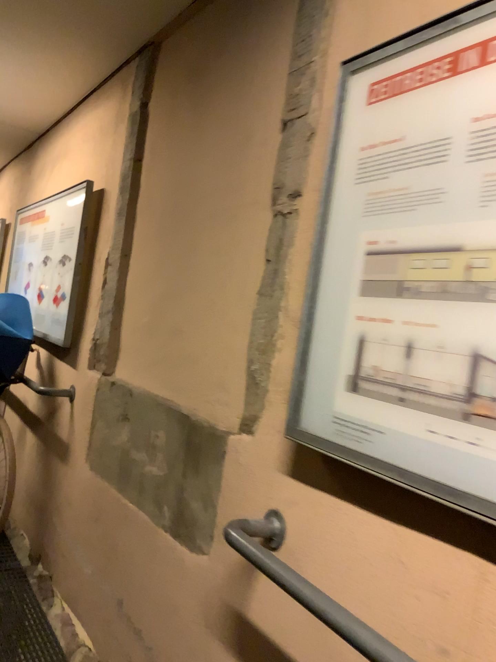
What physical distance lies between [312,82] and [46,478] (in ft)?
8.02

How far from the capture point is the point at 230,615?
1.48 m

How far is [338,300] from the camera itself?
122cm

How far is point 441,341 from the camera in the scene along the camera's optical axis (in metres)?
0.99

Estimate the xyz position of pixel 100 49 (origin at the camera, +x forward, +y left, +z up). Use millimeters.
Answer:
(2701, 718, 1346)

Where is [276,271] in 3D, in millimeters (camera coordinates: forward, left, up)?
(1560, -83, 148)

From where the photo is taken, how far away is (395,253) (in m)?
1.11

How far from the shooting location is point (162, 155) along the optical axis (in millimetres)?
2453

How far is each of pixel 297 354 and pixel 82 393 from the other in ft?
5.42

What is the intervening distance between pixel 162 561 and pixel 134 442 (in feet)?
1.67

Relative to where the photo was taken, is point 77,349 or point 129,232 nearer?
point 129,232

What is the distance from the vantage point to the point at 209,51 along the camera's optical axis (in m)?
2.20

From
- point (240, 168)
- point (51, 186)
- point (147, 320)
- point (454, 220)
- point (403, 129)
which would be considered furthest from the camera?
point (51, 186)

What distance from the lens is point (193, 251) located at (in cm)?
210

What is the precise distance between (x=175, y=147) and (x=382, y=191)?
1.42 metres

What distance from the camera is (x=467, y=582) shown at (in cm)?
91

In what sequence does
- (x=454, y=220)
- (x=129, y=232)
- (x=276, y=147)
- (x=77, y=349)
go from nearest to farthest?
(x=454, y=220)
(x=276, y=147)
(x=129, y=232)
(x=77, y=349)

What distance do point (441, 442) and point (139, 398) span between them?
146cm

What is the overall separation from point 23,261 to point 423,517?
156 inches

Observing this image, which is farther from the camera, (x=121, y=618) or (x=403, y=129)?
(x=121, y=618)

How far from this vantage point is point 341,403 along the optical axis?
117 centimetres

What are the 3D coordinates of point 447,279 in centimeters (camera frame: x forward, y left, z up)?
(99, -36, 8)

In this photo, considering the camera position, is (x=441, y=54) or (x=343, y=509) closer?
(x=441, y=54)
